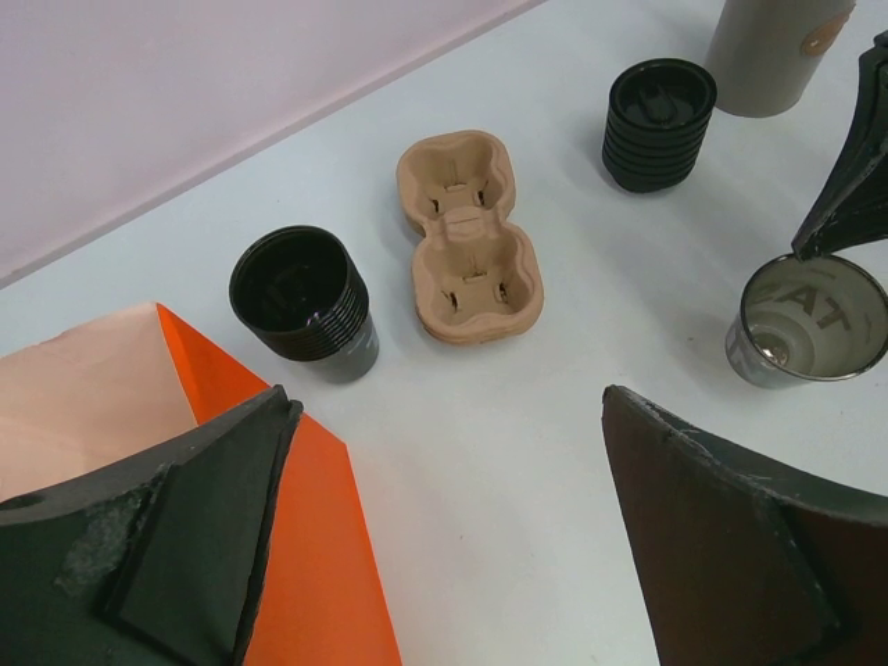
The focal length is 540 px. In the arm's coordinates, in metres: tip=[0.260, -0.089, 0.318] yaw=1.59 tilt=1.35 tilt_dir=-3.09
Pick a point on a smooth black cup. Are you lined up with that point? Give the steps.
Smooth black cup: at (297, 290)
Going straight down, the gripper lands at: (502, 535)
Gap right in the picture: about -0.150 m
Gap up in the picture: about 0.178 m
Picture right, in the arm's axes = (cos(yaw), sin(yaw)) = (cos(1.59), sin(1.59)) = (-0.019, 1.000)
Picture up, in the arm's axes = (-sin(yaw), cos(yaw)) = (-1.000, -0.019)
Move = gap right * picture right + gap up * picture up = -0.150 * (-0.019, 1.000) + 0.178 * (-1.000, -0.019) = (-0.175, -0.153) m
New position = tip + move = (0.260, -0.089) + (-0.175, -0.153) = (0.085, -0.242) m
Length of the move = sqrt((-0.175)^2 + (-0.153)^2) = 0.232 m
Lined up (within 0.02 m)? 0.232 >= 0.02, so no
